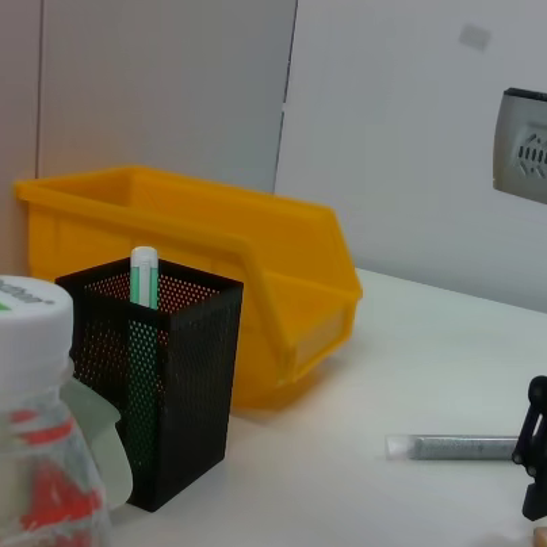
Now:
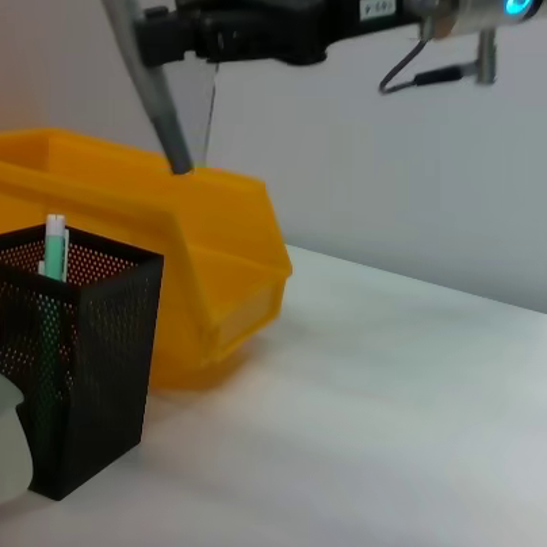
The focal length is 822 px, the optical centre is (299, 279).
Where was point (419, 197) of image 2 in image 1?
[485, 217]
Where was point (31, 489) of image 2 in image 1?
[129, 501]
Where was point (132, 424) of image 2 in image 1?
[216, 441]
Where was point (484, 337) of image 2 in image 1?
out of view
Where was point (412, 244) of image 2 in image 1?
[479, 264]
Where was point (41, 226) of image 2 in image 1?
[129, 258]
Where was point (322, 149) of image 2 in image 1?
[388, 174]
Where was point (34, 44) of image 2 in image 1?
[117, 88]
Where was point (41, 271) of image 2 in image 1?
[132, 299]
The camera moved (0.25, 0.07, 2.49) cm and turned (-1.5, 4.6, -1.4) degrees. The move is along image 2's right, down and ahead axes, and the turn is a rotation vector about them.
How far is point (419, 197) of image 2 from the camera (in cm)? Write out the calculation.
Same point in image 1: (485, 217)
Lens distortion: small
With the camera's turn undone = (485, 217) rotated by (1.5, -4.6, 1.4) degrees = (419, 200)
Parallax in y = 200 - 197 = 3 px, too small to triangulate
Depth ~ 88.0 cm
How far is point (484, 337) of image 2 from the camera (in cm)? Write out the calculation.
Same point in image 1: out of view, so can't triangulate
Depth ~ 72.7 cm
